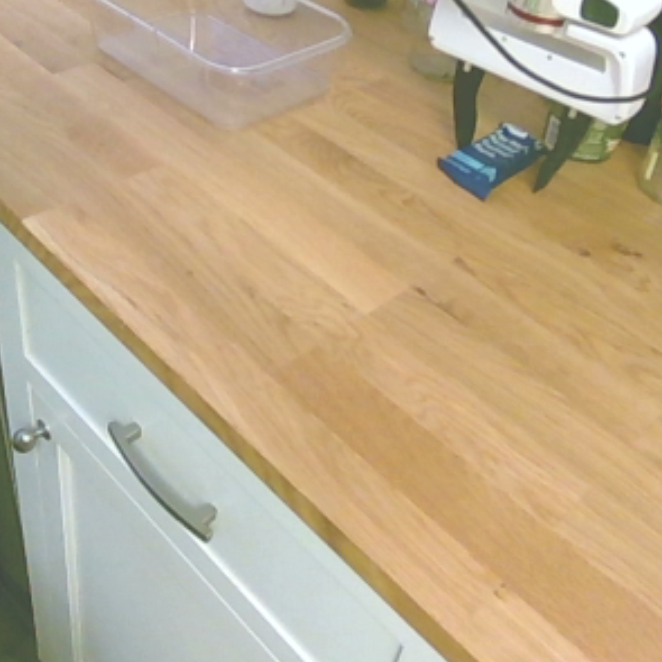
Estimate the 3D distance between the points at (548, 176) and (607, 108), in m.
0.093
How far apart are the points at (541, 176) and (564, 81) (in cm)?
9.7
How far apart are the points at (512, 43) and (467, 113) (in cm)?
9.0
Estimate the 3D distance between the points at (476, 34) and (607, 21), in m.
0.129
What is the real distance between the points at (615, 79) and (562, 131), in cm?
7.5
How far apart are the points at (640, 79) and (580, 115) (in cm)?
6.1
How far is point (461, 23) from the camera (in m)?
0.775
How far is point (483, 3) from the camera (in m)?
0.751
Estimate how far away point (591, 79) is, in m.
0.708
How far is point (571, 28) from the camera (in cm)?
69.2
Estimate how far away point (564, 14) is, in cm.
68.3
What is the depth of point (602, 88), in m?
0.704
